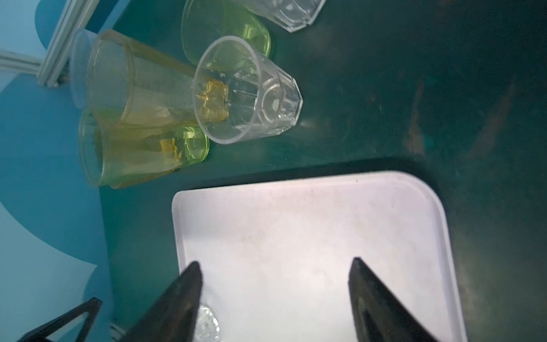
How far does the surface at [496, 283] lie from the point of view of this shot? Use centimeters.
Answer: 16.1 centimeters or so.
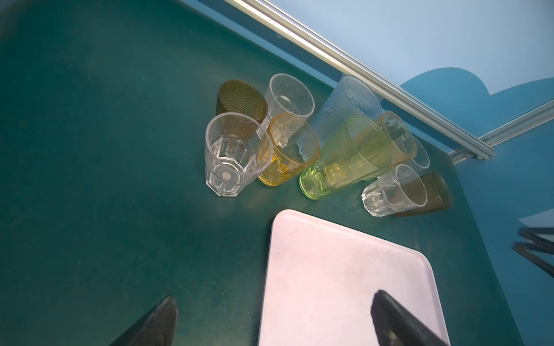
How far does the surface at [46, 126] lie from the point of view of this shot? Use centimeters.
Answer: 22.8 centimeters or so.
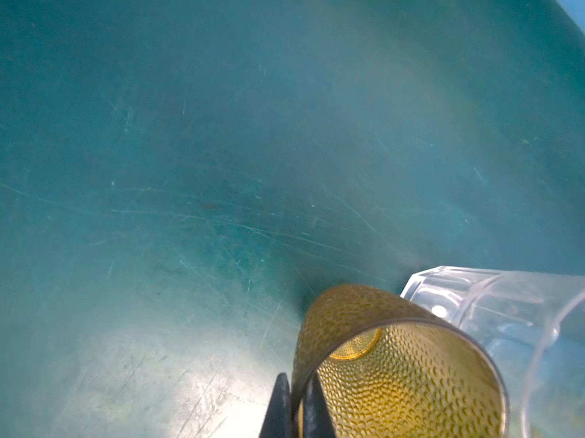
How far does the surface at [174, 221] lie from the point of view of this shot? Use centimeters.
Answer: 14.0 centimeters or so.
